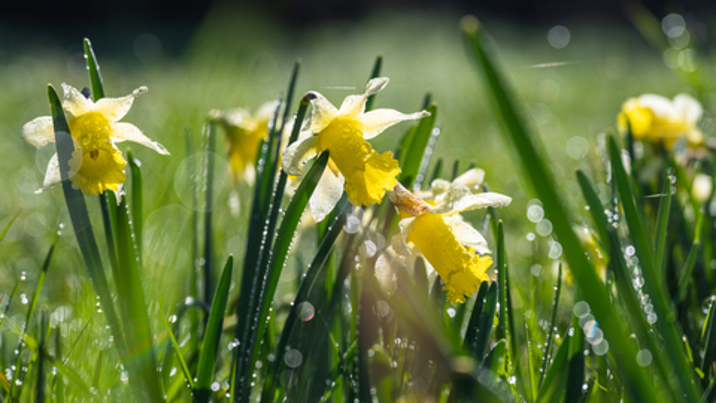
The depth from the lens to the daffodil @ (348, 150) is 28 cm.
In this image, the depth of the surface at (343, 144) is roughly 28 cm.
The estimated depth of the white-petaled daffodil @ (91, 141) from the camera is 28 cm.
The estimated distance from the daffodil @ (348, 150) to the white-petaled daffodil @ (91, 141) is 10 cm.
